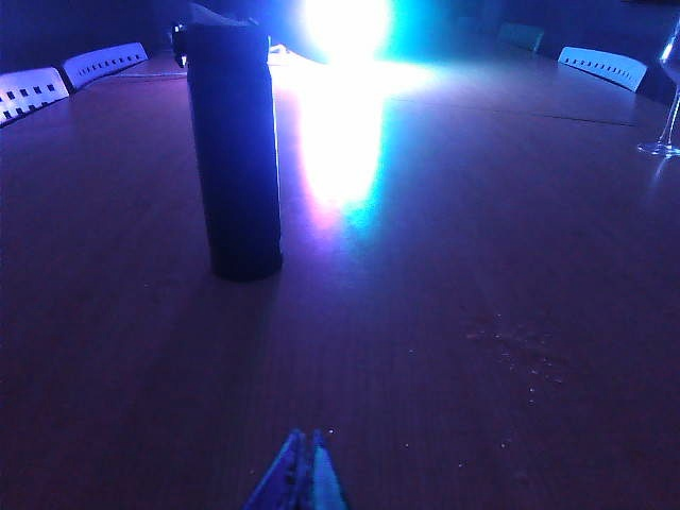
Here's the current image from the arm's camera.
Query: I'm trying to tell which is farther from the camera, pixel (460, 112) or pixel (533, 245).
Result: pixel (460, 112)
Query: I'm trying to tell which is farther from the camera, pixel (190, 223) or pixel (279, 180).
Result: pixel (279, 180)
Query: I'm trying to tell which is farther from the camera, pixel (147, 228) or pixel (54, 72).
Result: pixel (54, 72)
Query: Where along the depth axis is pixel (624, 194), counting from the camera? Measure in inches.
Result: 24.5 inches
